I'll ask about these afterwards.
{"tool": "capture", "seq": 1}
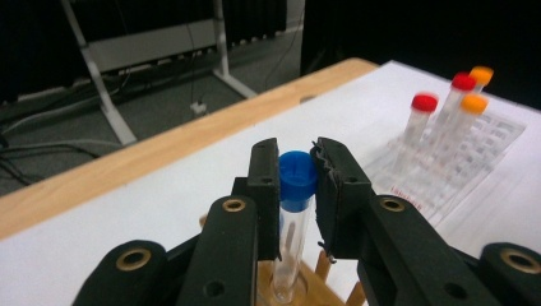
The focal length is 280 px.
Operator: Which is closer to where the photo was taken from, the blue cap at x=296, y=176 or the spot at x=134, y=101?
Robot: blue cap at x=296, y=176
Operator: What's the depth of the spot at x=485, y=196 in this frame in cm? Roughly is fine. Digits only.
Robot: 33
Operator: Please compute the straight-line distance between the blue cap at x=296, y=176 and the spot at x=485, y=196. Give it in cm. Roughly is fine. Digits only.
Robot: 35
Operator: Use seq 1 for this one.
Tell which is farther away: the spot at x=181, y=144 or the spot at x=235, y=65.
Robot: spot at x=235, y=65
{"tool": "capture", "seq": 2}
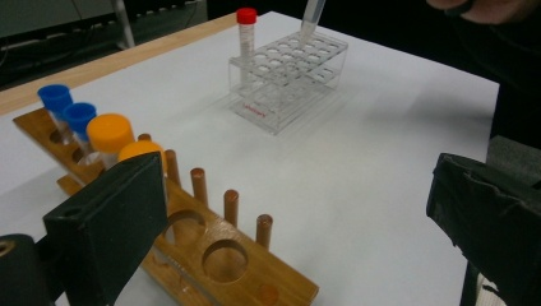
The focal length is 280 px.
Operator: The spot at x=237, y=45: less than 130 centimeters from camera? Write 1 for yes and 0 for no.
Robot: 1
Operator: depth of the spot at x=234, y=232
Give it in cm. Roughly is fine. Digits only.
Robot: 15
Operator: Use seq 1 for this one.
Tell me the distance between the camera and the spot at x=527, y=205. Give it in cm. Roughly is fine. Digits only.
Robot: 32
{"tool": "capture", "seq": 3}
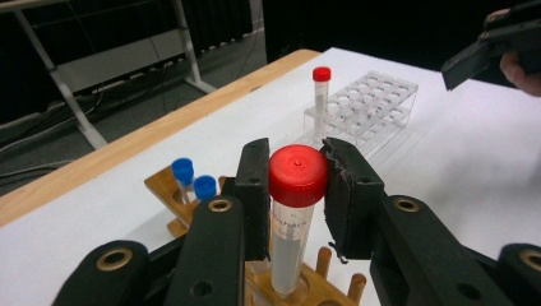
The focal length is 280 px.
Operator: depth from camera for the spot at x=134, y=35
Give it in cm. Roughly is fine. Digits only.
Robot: 174
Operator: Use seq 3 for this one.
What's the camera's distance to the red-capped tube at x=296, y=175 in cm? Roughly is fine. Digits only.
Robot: 8
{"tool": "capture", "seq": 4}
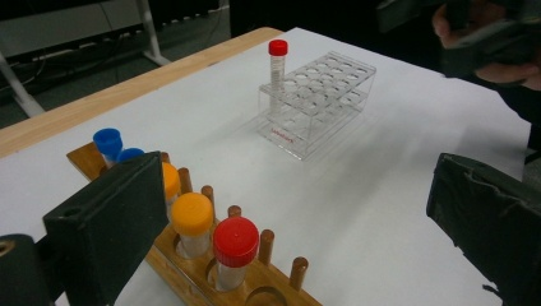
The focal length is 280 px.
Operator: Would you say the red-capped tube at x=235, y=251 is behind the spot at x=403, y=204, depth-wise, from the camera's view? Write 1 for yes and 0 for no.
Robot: 0
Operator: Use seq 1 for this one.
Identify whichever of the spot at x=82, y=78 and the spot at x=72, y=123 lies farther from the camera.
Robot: spot at x=82, y=78
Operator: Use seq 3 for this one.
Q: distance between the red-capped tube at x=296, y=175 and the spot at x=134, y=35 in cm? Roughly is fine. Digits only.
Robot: 202
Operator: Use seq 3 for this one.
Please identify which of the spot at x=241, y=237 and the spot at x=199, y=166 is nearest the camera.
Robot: spot at x=241, y=237
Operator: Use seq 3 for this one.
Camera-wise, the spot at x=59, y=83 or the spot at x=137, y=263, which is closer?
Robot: spot at x=137, y=263
